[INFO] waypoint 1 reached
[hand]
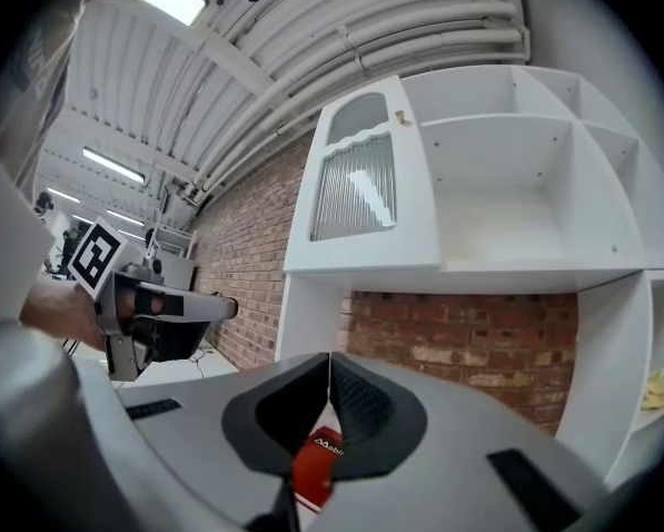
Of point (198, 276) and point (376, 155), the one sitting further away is point (198, 276).
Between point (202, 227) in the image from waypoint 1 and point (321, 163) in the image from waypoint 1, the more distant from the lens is point (202, 227) in the image from waypoint 1.
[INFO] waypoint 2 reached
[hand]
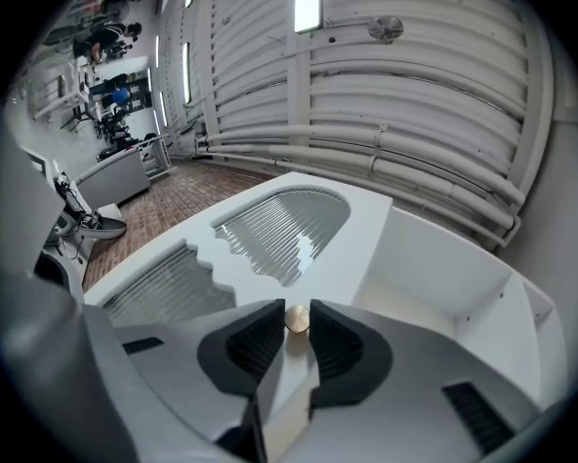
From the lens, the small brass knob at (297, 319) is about 107 millimeters away.
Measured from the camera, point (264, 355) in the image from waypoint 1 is 775 millimeters away.
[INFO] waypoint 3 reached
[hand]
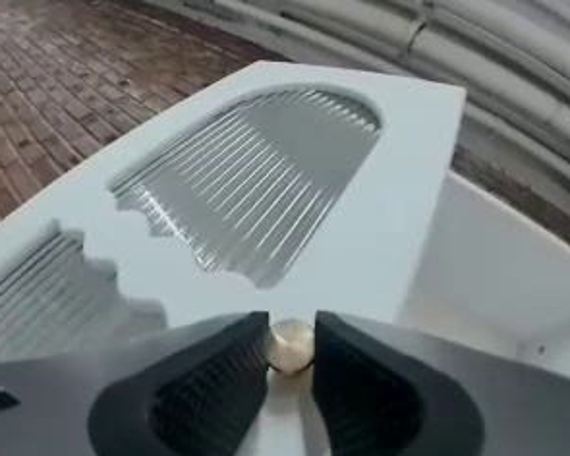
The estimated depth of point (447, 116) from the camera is 231 millimeters.
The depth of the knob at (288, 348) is 115 millimeters.
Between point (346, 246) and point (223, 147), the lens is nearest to point (346, 246).
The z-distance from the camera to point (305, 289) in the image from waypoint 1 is 401 millimeters.
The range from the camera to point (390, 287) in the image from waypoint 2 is 354 millimeters.
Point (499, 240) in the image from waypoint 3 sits 361 millimeters from the camera.
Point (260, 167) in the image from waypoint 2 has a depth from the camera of 1497 millimeters.
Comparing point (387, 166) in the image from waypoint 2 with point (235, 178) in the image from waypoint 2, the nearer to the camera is point (387, 166) in the image from waypoint 2.
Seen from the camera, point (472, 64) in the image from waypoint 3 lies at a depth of 668 millimeters.
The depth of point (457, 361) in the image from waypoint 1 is 367 millimeters.
